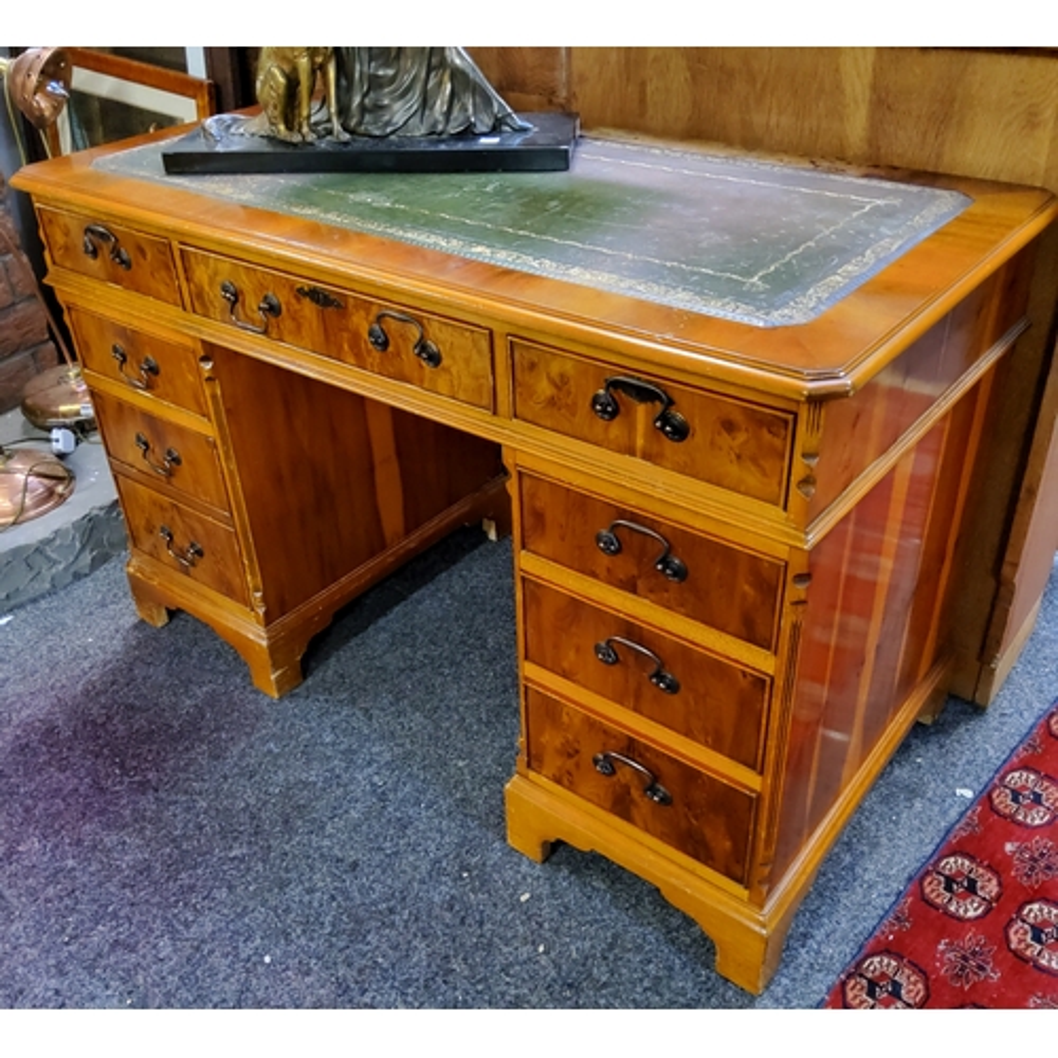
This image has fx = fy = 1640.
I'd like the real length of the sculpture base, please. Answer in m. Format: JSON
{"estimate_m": 0.58}
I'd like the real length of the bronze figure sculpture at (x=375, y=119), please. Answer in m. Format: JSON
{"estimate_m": 0.58}
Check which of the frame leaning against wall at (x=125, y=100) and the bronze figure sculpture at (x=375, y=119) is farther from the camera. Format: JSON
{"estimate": "frame leaning against wall"}
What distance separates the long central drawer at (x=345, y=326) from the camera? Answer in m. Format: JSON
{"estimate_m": 2.12}
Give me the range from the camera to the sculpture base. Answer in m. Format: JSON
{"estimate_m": 2.29}
